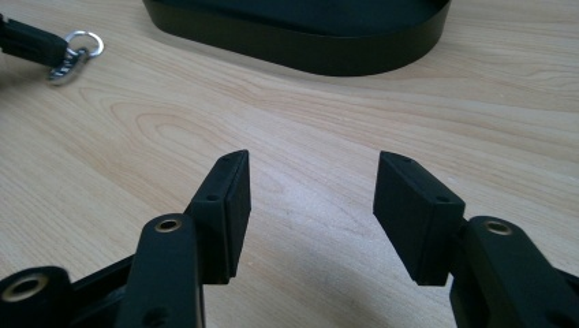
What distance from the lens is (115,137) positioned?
0.651 feet

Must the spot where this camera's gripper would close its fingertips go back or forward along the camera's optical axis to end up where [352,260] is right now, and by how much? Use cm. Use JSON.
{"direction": "forward", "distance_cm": 1.9}

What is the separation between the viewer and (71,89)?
24.1cm

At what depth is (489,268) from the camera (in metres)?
0.057

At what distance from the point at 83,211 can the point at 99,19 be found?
253 mm

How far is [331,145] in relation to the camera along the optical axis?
17.3 cm

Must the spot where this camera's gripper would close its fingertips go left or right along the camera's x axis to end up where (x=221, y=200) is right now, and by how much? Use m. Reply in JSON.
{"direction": "left", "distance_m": 0.025}

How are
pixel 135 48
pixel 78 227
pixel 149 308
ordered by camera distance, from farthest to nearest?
pixel 135 48 → pixel 78 227 → pixel 149 308

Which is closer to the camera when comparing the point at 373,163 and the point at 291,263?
the point at 291,263

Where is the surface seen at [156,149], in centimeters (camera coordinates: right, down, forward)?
(-8.4, -0.9, 18.7)

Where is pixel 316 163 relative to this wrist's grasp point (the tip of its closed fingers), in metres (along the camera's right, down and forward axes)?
(0.006, -0.007, 0.054)

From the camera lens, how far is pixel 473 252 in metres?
0.065

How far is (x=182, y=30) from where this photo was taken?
0.264 meters

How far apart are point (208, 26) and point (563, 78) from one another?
251 millimetres

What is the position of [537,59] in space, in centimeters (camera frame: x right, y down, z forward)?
(16.9, -7.1, 20.0)

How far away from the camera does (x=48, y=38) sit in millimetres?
240

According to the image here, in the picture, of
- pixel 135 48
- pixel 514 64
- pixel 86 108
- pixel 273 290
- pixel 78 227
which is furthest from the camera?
pixel 135 48

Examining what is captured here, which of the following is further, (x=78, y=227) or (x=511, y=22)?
(x=511, y=22)

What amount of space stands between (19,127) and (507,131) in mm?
325

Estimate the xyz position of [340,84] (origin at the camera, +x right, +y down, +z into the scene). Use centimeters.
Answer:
(3.6, -5.5, 20.6)

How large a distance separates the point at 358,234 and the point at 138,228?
0.112 meters

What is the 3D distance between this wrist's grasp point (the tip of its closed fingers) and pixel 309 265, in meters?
0.044

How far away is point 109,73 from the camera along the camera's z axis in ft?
0.815

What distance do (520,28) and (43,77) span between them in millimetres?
393

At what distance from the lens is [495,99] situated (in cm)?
18.2

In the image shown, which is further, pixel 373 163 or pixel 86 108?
pixel 86 108

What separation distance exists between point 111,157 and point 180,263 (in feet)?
0.531
